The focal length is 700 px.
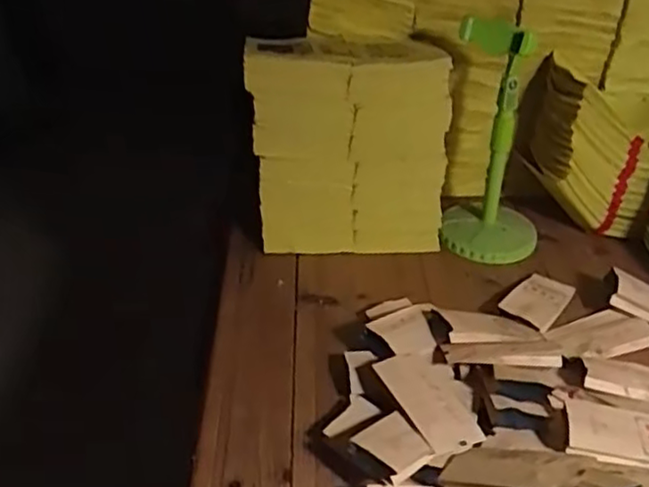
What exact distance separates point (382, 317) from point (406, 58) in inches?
12.11

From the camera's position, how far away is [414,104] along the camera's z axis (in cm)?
77.6

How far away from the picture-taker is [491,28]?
2.885ft

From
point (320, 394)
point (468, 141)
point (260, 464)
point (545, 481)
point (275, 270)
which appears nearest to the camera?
point (545, 481)

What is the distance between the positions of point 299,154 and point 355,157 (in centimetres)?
6.6

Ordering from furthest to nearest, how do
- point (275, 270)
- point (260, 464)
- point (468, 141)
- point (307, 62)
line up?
point (468, 141) → point (275, 270) → point (307, 62) → point (260, 464)

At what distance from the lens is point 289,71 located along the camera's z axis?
73.0 centimetres

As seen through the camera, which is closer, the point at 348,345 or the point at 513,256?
the point at 348,345

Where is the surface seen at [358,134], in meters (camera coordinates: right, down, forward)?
(0.039, -0.125, 0.799)

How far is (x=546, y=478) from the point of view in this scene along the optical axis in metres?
0.49

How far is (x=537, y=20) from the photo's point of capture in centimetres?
88.7

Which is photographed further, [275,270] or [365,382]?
[275,270]

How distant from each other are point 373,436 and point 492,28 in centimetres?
55.8

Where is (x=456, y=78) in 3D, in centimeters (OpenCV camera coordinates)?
(18.0, -22.4, 94.2)

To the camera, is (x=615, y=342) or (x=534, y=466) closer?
(x=534, y=466)

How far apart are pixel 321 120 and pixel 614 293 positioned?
37.2 centimetres

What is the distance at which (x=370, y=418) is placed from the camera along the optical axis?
1.997 ft

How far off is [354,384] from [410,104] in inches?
12.53

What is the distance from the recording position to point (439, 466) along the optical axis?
0.56 metres

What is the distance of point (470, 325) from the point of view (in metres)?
0.71

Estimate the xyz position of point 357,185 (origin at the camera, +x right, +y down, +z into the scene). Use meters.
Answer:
(0.039, -0.069, 0.839)

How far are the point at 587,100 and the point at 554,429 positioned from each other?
1.332ft

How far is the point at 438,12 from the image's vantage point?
2.870 feet
